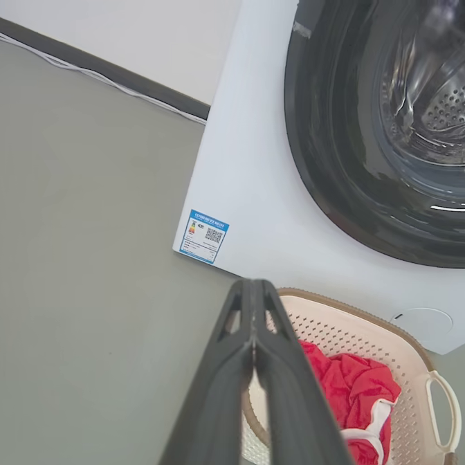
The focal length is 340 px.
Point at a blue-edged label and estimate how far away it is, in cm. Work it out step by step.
Pixel: (205, 229)
Edges: (184, 230), (221, 245)
Apparent size = √((221 - 184)² + (245 - 230)²) = 40 px
Physical size ≈ 7.0 cm
Distance from the camera = focal length × physical size / apparent size = 340 × 7.0 / 40 = 59.5 cm
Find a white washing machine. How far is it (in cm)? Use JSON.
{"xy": [451, 144], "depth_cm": 44.4}
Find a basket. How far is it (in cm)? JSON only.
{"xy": [331, 324], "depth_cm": 55.4}
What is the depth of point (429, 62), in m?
0.39
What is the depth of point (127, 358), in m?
0.51
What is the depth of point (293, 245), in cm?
57.3
